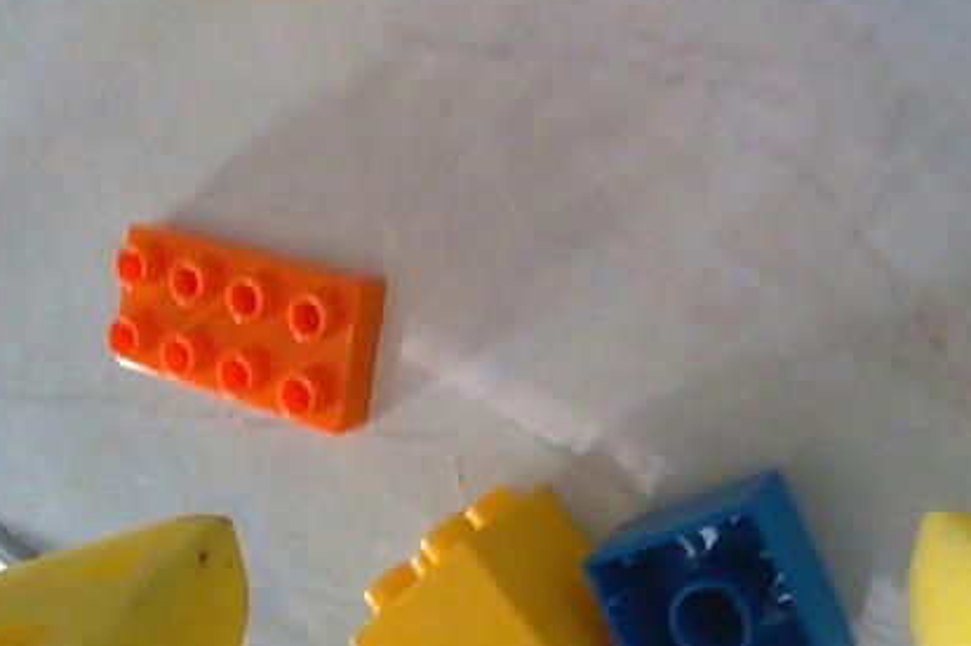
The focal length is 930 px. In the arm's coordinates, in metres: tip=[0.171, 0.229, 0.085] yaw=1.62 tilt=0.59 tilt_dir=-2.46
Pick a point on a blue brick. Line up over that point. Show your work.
Blue brick: pixel (720, 604)
Where the gripper would land: (732, 416)
Gap right in the image ≈ 0.001 m
Gap up in the image ≈ -0.028 m
Image right, in the arm's axes = (cos(yaw), sin(yaw)) = (cos(1.62), sin(1.62)) = (-0.049, 0.999)
Image up, in the arm's axes = (-sin(yaw), cos(yaw)) = (-0.999, -0.049)
Move = gap right × image right + gap up × image up = 0.001 × (-0.049, 0.999) + (-0.028) × (-0.999, -0.049) = (0.028, 0.002) m
Goal = tip + move = (0.171, 0.229) + (0.028, 0.002) = (0.199, 0.231) m
Length of the move = √(0.028² + 0.002²) = 0.028 m
Lined up already (within 0.02 m)? 0.028 ≥ 0.02, so no
